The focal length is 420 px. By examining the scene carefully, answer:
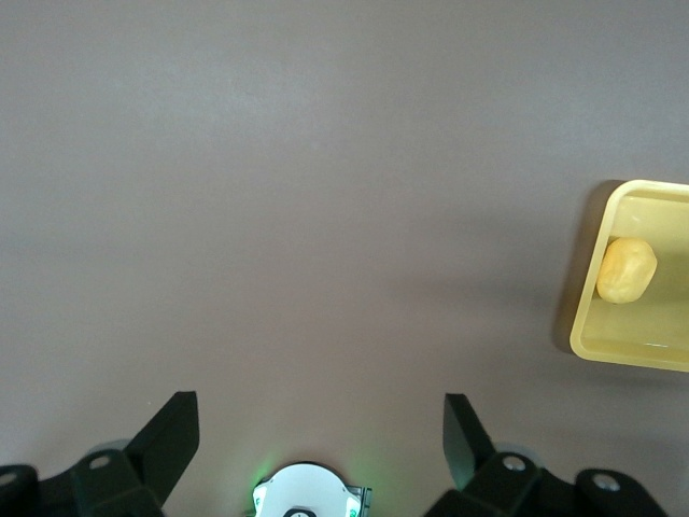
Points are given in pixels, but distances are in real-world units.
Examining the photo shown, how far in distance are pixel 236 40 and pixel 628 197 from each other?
56.2 centimetres

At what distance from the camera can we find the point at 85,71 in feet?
1.867

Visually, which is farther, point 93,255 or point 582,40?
point 93,255

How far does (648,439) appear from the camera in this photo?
64.5 centimetres

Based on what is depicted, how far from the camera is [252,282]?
630 millimetres

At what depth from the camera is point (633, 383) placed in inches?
24.57

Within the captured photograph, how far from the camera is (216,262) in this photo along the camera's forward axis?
626mm

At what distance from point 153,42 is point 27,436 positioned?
0.701m

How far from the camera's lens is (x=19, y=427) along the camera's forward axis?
73.1 centimetres

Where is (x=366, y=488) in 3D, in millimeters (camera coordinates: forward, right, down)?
(707, 32, 384)

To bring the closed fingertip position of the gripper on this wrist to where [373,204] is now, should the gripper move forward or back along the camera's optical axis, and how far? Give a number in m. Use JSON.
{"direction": "forward", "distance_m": 0.423}

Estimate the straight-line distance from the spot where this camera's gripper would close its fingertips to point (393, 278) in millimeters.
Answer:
456

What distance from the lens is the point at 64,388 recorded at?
704 millimetres

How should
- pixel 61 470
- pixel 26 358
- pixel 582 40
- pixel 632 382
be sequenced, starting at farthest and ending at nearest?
pixel 61 470 → pixel 26 358 → pixel 632 382 → pixel 582 40

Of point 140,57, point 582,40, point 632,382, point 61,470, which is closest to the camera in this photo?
point 582,40

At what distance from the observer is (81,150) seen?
598 mm

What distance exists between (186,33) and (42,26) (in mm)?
198

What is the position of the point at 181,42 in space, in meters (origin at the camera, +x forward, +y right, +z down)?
(0.551, -0.222, -0.293)

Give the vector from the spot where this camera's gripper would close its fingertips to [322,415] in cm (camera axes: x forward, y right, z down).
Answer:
(51.4, -3.1, 18.5)

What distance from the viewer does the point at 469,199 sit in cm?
57.5

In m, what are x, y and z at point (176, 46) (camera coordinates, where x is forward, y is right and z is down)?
(0.552, -0.229, -0.289)

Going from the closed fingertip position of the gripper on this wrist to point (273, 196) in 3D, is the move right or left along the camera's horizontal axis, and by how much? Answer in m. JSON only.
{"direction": "left", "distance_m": 0.095}

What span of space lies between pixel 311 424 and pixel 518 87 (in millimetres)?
585

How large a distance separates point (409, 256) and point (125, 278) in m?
0.437

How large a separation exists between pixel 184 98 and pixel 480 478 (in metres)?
0.602

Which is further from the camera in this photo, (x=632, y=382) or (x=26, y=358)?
(x=26, y=358)

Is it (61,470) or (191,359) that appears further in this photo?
(61,470)
